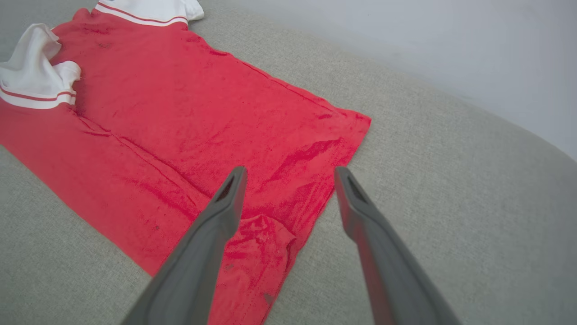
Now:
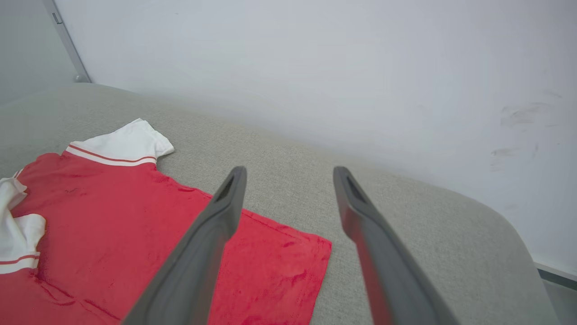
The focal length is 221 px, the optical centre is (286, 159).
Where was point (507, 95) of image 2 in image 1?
out of view
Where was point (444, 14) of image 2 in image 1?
out of view
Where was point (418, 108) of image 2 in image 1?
[525, 10]
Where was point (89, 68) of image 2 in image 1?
out of view
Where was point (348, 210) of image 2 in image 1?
on the gripper
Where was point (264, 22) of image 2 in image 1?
out of view
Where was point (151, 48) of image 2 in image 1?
out of view
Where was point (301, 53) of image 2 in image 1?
out of view
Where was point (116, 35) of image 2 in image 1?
out of view
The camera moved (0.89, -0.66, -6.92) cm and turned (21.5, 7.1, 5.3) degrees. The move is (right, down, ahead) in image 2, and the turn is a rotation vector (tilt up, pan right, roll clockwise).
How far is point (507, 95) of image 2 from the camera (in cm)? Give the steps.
Match in image 1: out of view, so can't triangulate
Estimated depth ≈ 40.5 cm
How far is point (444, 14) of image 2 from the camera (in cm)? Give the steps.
Match in image 1: out of view, so can't triangulate
Estimated depth ≈ 37.6 cm
